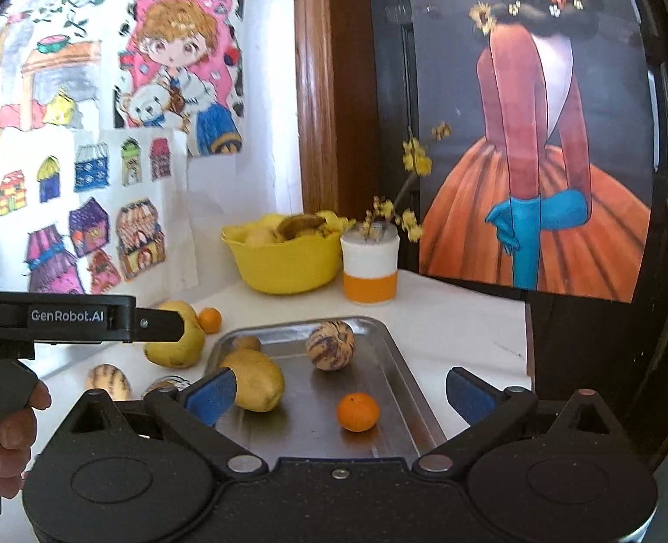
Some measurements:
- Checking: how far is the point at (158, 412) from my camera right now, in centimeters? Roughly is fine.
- I'd say 7 cm.
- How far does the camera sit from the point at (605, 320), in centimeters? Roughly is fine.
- That's 61 cm.
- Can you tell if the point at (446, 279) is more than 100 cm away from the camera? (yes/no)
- no
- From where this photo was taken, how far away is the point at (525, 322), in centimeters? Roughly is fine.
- I'd estimate 39 cm.
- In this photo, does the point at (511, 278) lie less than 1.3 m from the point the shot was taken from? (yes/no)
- yes
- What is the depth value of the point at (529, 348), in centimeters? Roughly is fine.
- About 34 cm.
